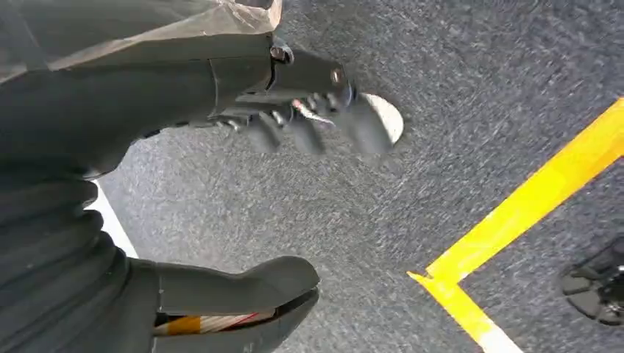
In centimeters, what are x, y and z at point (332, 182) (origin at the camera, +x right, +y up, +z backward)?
(3.3, 0.1, -79.1)

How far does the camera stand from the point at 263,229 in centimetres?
96.2

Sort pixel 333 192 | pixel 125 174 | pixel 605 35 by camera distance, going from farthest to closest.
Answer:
pixel 125 174, pixel 333 192, pixel 605 35

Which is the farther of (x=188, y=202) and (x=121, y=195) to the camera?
(x=121, y=195)

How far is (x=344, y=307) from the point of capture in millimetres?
835

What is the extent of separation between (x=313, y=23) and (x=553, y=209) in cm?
63.0

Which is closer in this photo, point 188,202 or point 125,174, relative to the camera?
point 188,202

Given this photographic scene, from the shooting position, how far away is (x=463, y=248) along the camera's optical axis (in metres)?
0.633

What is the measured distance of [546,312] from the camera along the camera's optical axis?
1.861ft

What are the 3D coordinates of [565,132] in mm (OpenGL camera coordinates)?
(400, 82, -511)

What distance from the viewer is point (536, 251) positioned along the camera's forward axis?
1.841 ft

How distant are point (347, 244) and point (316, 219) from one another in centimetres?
10.6

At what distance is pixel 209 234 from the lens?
3.700 ft

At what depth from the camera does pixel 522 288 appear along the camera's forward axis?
1.915 feet

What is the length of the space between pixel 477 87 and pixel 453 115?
2.41 inches

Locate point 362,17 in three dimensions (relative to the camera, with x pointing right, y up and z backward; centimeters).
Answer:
(9.1, 35.5, -67.7)

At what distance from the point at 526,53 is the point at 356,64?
1.062 ft

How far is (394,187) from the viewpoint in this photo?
70.0 centimetres

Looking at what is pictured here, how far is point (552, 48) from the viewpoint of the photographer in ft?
1.649

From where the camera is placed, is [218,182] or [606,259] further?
[218,182]

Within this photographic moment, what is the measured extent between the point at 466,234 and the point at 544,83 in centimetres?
29.9

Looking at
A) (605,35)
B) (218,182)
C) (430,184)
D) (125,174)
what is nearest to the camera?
(605,35)

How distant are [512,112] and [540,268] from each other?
11.18 inches
